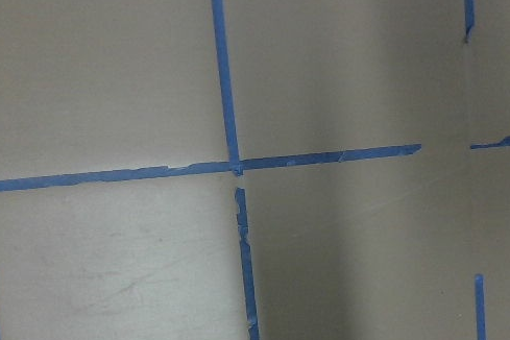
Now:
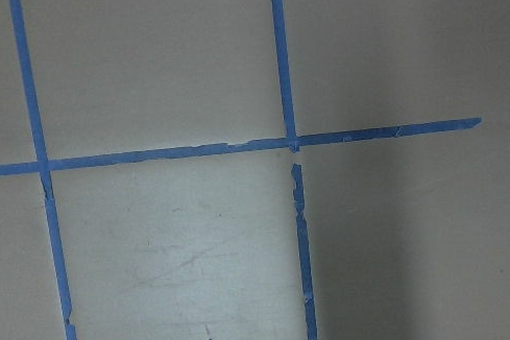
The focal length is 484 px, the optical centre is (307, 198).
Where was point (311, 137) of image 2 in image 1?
[254, 161]
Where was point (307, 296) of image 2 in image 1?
[251, 321]
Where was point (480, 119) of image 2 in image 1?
[420, 145]
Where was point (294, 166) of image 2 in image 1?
[237, 190]
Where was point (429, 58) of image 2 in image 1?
[371, 85]
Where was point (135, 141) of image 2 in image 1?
[70, 163]
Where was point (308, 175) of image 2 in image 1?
[251, 200]
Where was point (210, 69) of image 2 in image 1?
[150, 91]
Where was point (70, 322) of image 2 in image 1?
out of view
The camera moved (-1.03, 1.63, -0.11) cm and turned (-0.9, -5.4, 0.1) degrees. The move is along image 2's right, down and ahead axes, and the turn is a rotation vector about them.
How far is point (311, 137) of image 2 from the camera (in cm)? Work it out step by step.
Match in image 1: (254, 161)
Lens distortion: small
Without the rotation = (254, 161) rotated by (0.9, 5.4, -0.1) degrees = (300, 154)
Parallax in y = 154 − 137 = 17 px
Pixels from centre = 154 − 198 = -44 px
Depth = (focal length × move down − pixels from centre × move ahead) / parallax = (484 × 1.63 − (-44) × (-0.11)) / 17 = (788.92 − 4.84) / 17 = 784.08 / 17 = 46.1 cm
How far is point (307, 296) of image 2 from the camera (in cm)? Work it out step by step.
Match in image 1: (251, 321)
Lens distortion: small
Without the rotation = (251, 321) rotated by (0.9, 5.4, -0.1) degrees = (297, 312)
Parallax in y = 312 − 296 = 16 px
Pixels from centre = 312 − 198 = 114 px
Depth = (focal length × move down − pixels from centre × move ahead) / parallax = (484 × 1.63 − 114 × (-0.11)) / 16 = (788.92 − (-12.54)) / 16 = 801.46 / 16 = 50.1 cm
